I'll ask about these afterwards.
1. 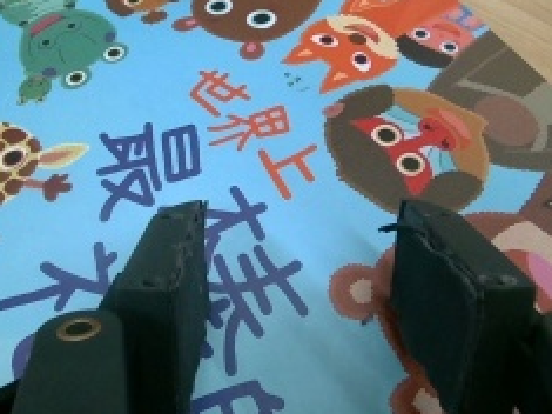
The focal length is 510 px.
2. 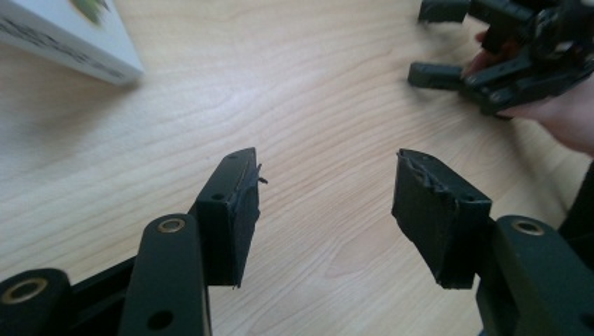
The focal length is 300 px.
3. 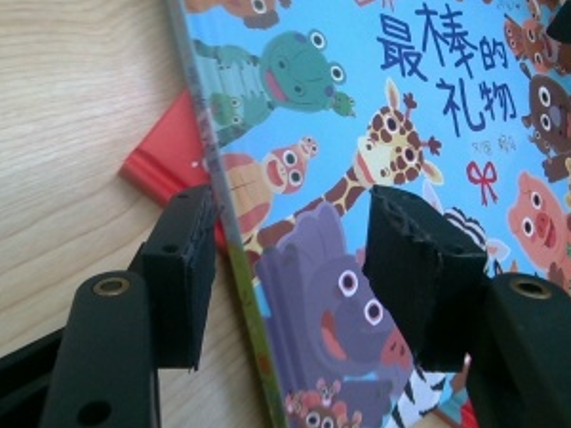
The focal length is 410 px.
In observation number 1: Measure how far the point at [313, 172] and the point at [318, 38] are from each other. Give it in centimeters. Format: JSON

{"estimate_cm": 5.1}

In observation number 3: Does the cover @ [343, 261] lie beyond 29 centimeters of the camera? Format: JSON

{"estimate": false}

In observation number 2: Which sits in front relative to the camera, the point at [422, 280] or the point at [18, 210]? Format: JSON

{"estimate": "point at [18, 210]"}

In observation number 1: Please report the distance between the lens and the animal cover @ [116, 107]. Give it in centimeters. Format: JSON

{"estimate_cm": 14.5}

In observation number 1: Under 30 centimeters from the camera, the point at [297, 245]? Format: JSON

{"estimate": true}

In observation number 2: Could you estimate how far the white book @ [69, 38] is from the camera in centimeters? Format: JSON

{"estimate_cm": 10.5}

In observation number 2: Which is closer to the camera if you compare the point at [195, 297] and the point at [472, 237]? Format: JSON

{"estimate": "point at [195, 297]"}

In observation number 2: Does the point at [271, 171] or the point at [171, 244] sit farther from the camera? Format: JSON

{"estimate": "point at [271, 171]"}

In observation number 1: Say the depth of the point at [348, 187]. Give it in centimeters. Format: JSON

{"estimate_cm": 12.7}

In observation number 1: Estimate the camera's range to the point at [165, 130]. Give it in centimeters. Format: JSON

{"estimate_cm": 13.9}

